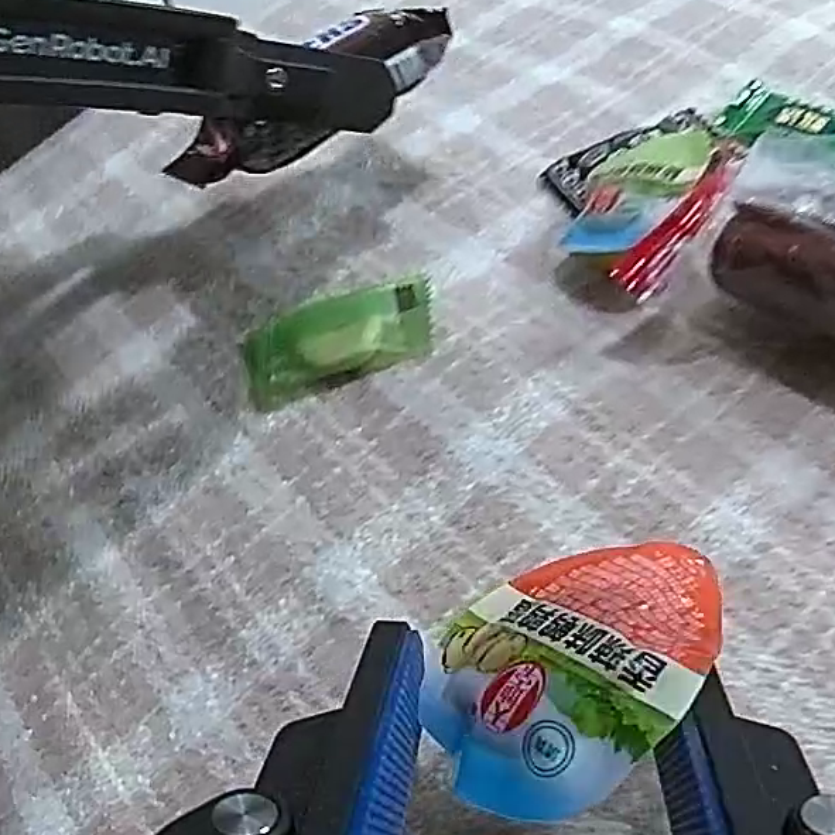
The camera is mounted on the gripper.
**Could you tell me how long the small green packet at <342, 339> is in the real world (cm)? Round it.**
5 cm

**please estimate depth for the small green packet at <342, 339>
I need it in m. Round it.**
0.20 m

